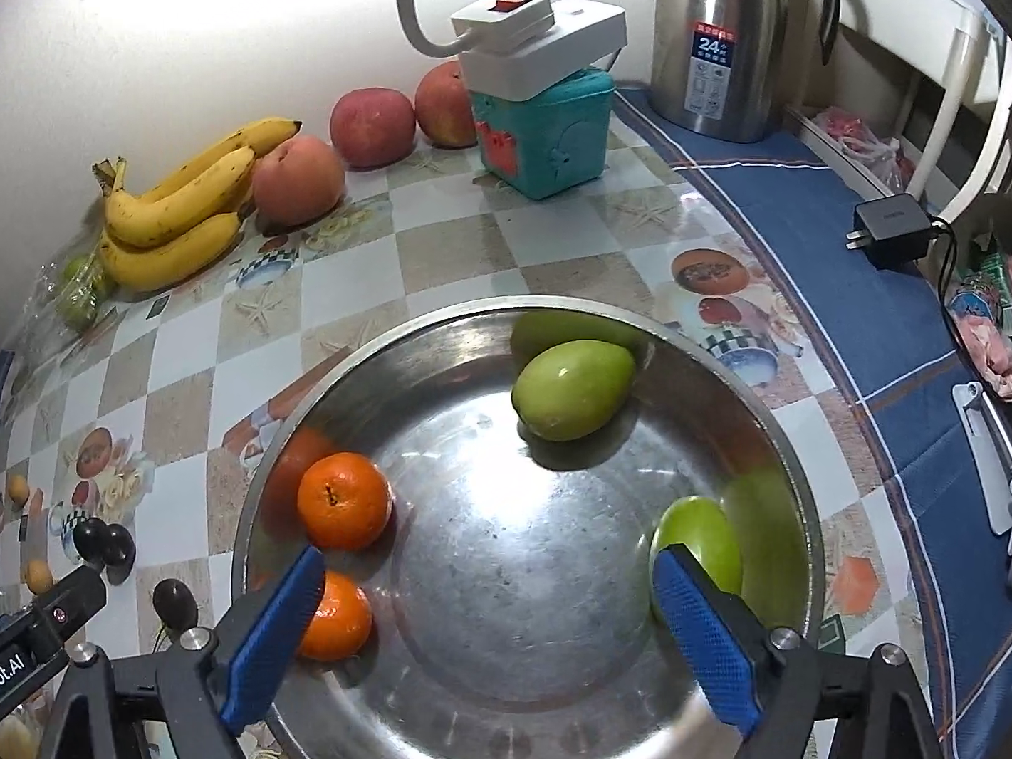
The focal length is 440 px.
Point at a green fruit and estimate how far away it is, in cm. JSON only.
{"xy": [577, 384], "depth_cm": 17.1}
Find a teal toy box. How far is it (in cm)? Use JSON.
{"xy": [545, 142], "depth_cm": 22.6}
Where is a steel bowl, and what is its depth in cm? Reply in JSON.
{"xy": [517, 708], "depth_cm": 14.9}
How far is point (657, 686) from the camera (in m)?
0.146
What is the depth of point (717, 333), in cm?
20.9
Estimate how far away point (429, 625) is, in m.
0.168
